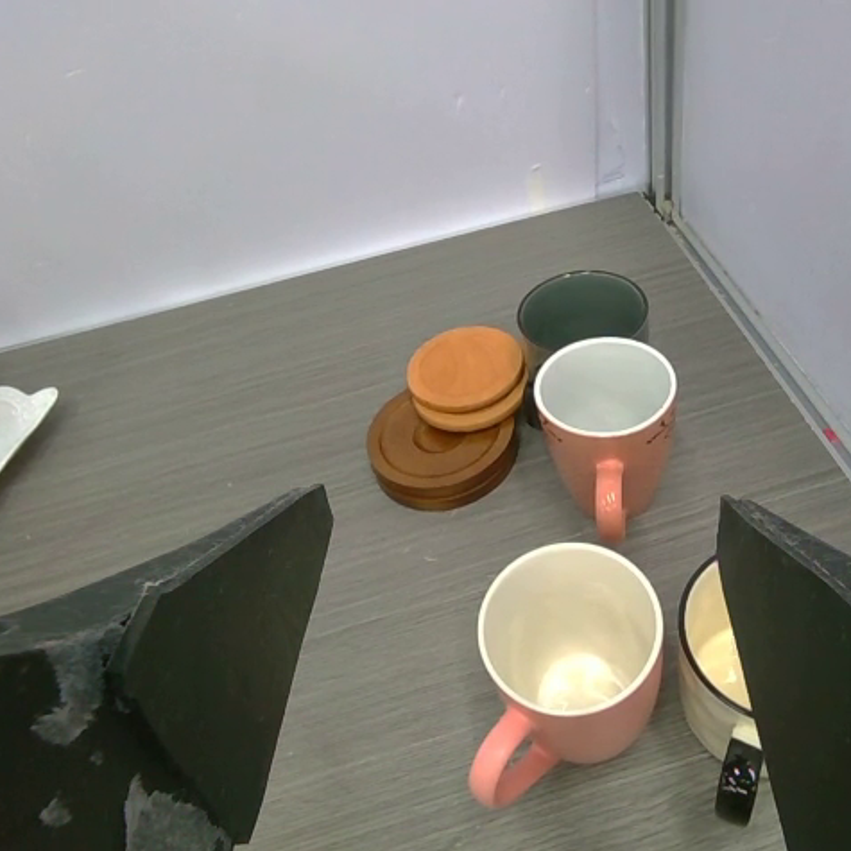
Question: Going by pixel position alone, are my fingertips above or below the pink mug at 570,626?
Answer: above

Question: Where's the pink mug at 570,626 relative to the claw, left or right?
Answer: right

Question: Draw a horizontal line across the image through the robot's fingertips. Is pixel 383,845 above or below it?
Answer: below

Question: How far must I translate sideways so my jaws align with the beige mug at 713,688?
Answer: 3.3 inches right

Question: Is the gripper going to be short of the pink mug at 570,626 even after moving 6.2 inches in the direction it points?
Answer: no

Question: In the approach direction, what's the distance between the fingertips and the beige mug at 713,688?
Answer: 1.1 inches

